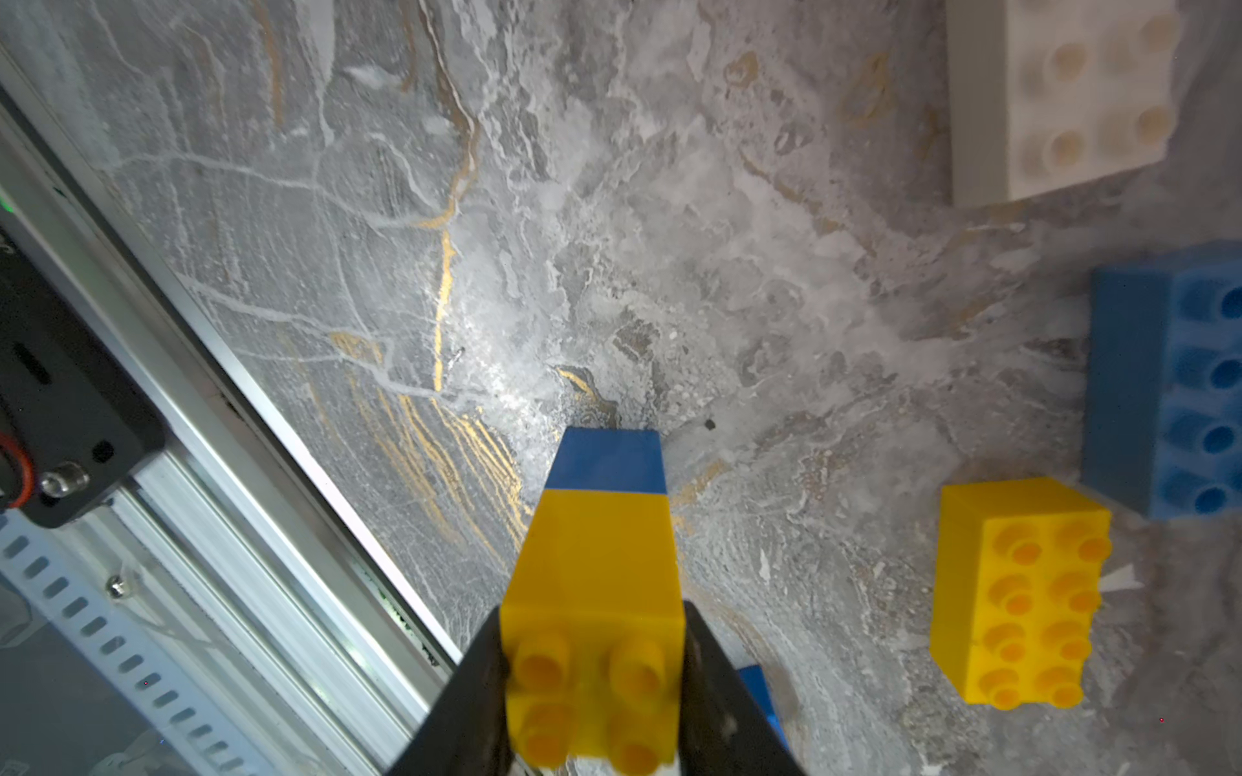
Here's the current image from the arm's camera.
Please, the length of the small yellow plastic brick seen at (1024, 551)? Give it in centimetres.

6.9 centimetres

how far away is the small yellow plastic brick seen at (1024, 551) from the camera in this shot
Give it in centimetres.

12.6 centimetres

